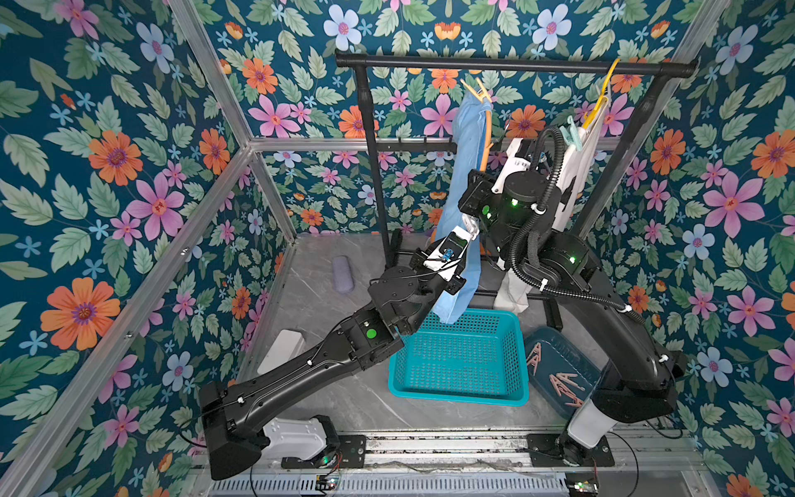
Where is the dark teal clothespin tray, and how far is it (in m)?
(557, 364), 0.890 m
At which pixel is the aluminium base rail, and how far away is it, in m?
(397, 464), 0.733 m
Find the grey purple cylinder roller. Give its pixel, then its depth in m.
(340, 264), 1.106 m
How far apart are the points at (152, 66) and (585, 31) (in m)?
0.98
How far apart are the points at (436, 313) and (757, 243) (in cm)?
67.2
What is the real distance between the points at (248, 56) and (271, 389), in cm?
82.1
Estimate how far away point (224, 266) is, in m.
0.87
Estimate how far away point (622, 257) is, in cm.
102.9
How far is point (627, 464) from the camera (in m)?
0.73
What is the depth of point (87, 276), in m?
0.52
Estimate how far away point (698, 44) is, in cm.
73.6
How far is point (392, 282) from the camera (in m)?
0.43
